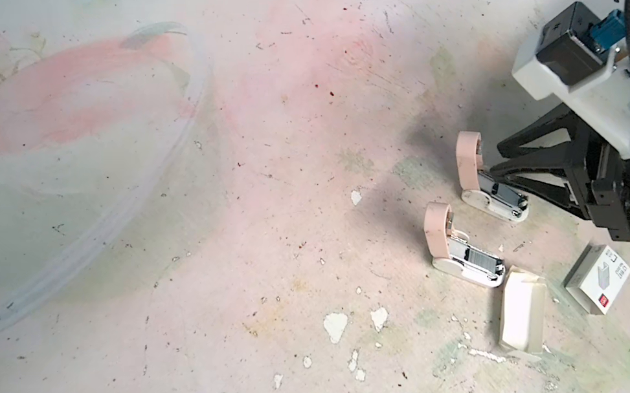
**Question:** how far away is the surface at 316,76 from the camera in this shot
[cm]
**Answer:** 40.5 cm

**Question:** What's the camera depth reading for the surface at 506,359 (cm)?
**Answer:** 34.4 cm

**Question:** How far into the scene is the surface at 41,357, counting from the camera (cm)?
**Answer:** 30.4 cm

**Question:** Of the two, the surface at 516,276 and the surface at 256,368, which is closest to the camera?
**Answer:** the surface at 256,368

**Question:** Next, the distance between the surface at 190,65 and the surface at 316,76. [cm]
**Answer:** 11.1 cm

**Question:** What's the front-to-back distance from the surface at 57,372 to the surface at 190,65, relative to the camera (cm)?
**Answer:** 8.7 cm

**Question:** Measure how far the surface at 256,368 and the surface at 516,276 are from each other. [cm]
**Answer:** 22.6 cm

